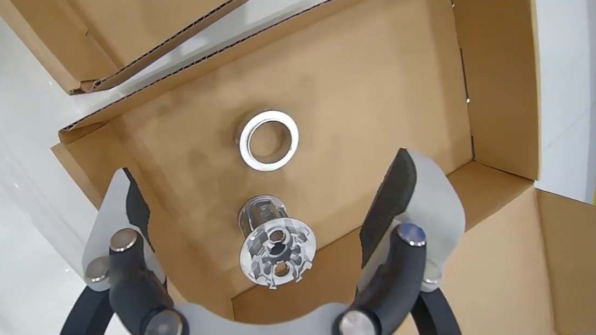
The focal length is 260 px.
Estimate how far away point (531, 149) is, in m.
0.21
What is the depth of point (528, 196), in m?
0.22
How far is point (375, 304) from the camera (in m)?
0.06
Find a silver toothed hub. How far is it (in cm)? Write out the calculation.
Location: (279, 247)
Endpoints: (276, 198), (279, 285)
Apparent span = √((279 - 276)² + (285 - 198)²) = 87 px
Physical span ≈ 6.5 cm
Depth = focal length × physical span / apparent span = 260 × 6.5 / 87 = 19.4 cm
